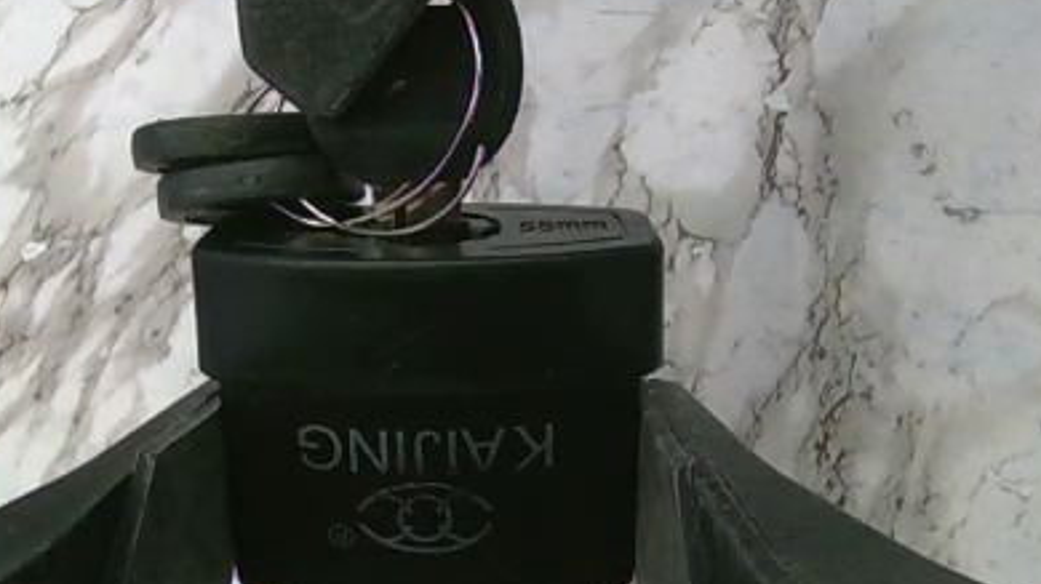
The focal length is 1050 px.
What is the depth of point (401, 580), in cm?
12.9
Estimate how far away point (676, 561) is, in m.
0.109
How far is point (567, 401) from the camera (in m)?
0.124
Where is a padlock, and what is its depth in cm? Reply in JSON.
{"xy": [433, 388], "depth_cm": 12.1}
